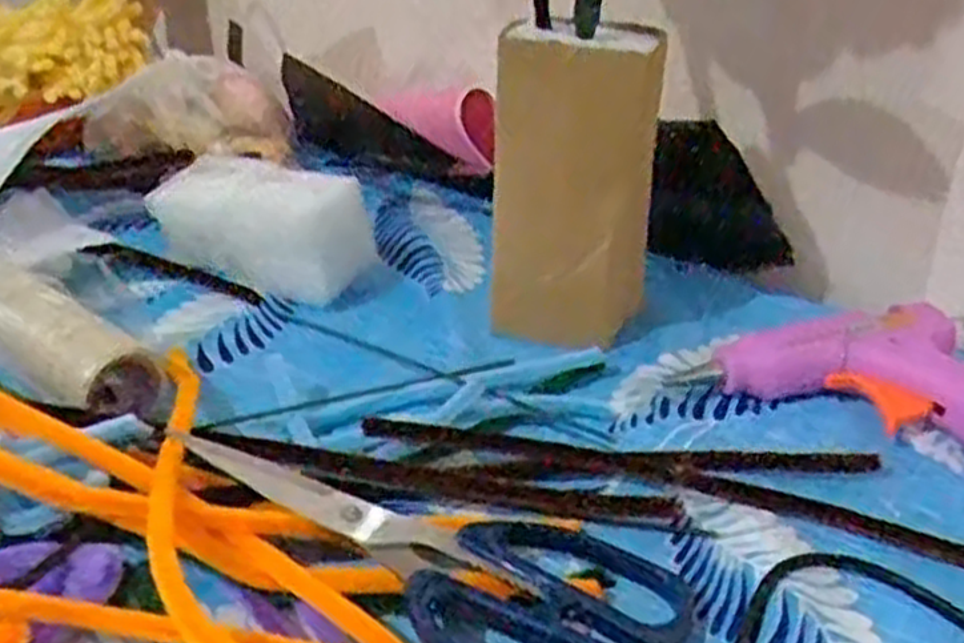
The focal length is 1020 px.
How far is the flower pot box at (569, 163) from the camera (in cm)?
43.5
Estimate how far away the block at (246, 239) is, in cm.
49.1
